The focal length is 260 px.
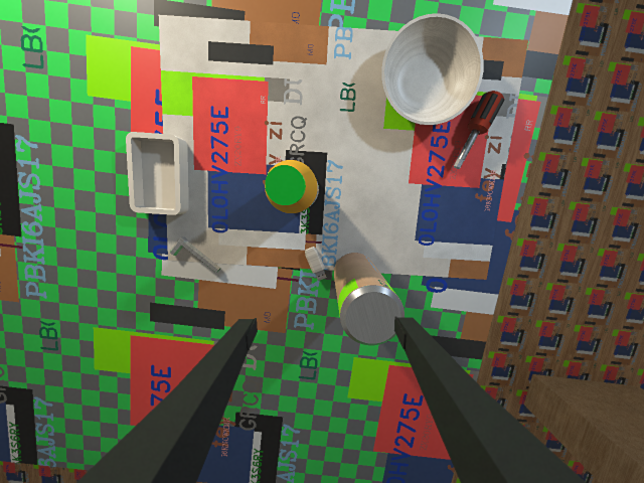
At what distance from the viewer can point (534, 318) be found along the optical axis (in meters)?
1.178

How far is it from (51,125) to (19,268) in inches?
7.55

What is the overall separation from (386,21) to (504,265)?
1.074 feet

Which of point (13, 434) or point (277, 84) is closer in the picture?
point (277, 84)

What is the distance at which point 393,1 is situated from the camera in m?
0.292

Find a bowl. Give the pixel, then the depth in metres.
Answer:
(432,68), 0.300 metres

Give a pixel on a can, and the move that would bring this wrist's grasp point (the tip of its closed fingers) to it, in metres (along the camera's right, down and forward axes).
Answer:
(365,300), offset (0.033, 0.008, 0.086)

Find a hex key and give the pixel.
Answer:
(194, 252)

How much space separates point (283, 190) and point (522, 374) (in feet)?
5.107

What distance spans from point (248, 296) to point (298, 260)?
84 mm

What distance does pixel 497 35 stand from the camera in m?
0.298

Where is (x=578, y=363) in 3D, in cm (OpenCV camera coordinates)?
(118.4, 56.5, 121.5)

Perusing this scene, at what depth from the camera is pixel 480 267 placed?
343mm

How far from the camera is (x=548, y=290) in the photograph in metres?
1.155

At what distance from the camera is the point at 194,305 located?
1.160 ft

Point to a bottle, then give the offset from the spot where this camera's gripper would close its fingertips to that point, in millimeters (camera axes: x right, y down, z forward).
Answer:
(291,186), offset (-25, -80, 74)

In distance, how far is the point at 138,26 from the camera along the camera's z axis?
0.297 metres

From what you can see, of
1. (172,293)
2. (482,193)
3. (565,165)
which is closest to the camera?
(482,193)

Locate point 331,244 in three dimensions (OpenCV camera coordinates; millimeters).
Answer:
(12, 3, 339)

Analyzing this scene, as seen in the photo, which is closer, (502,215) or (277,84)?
(277,84)

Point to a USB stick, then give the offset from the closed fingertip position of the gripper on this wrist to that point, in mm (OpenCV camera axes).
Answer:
[315, 263], offset (-10, -12, 209)

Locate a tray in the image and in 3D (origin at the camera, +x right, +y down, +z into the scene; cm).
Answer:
(157, 173), at (-20.1, -8.3, 32.1)

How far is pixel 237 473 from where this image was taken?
1.311ft
